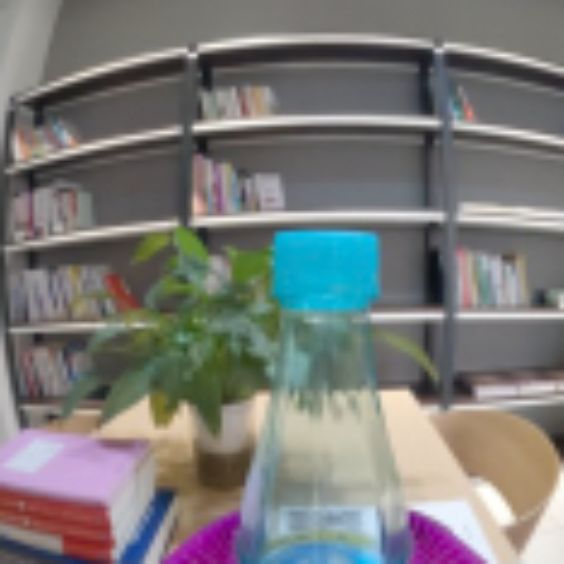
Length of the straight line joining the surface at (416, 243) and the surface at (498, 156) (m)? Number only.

0.65

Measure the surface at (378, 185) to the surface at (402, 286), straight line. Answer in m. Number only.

0.51

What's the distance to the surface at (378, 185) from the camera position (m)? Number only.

1.97

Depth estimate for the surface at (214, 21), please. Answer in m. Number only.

1.97

